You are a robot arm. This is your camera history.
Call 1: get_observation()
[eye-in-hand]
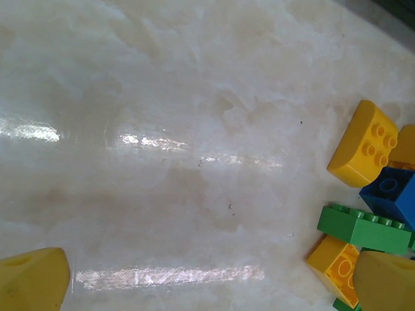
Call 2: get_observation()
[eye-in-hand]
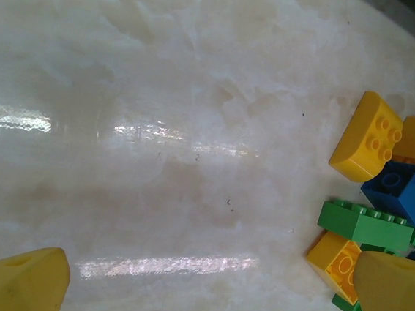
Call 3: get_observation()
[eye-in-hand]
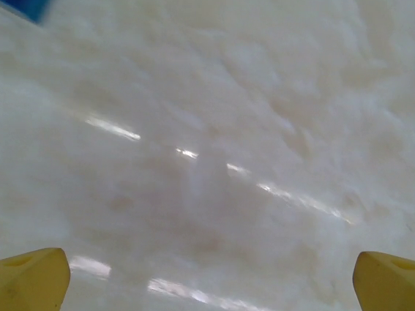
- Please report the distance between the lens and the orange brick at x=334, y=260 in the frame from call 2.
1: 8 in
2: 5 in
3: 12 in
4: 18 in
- 1
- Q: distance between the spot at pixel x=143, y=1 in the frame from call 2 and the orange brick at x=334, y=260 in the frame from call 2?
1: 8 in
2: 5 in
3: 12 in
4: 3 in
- 1
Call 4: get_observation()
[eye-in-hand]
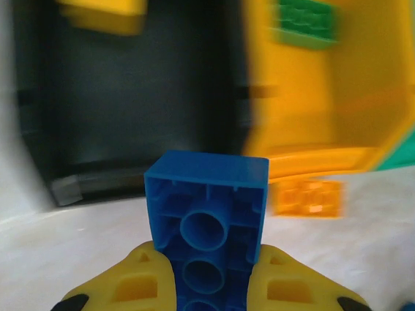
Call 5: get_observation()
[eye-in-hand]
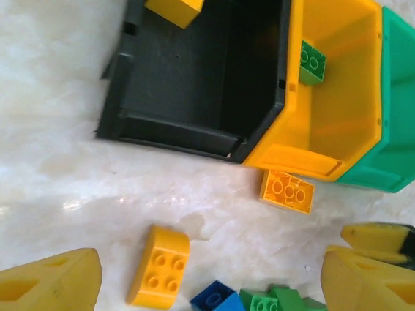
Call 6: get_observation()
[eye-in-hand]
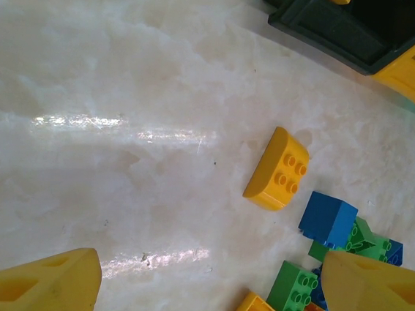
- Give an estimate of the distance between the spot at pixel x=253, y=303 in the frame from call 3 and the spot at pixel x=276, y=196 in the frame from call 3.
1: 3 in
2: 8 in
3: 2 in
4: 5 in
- 1
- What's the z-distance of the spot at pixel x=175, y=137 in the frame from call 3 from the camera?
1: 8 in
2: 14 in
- 1
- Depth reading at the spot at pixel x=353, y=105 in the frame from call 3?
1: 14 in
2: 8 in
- 2
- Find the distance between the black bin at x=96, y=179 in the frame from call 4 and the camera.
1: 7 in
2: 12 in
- 1
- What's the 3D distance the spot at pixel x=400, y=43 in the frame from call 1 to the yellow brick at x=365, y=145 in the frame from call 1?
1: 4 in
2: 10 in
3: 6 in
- 1
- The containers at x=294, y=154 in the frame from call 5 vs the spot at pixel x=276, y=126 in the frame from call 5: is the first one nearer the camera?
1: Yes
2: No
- 2
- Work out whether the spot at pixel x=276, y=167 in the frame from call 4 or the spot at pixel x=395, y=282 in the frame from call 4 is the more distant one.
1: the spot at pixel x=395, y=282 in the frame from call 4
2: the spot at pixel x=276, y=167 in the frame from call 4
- 1
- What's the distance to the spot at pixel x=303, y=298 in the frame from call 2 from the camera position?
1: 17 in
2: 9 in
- 2
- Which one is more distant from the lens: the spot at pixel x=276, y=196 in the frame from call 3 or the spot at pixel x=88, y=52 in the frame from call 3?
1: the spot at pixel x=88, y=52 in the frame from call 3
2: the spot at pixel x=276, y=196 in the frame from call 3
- 2
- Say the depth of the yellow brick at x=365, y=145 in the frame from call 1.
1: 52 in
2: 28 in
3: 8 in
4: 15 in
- 3
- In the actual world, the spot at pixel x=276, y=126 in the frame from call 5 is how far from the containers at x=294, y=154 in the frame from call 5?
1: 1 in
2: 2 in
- 2
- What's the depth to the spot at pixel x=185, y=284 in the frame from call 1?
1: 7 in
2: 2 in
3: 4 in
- 1
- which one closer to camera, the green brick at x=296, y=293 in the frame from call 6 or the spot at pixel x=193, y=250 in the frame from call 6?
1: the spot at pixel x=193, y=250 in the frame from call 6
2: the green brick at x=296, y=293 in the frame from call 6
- 1
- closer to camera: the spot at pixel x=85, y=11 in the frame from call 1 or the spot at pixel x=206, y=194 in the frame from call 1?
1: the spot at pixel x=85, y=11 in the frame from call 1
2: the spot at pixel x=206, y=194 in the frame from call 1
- 1
